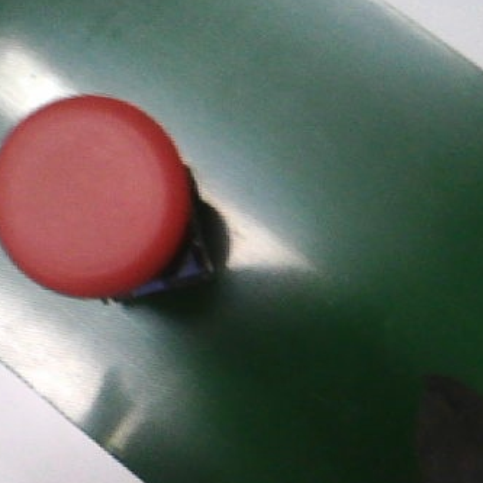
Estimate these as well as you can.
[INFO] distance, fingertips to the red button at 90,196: 1.8in
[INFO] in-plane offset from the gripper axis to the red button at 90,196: left: 0.8in / up: 1.4in
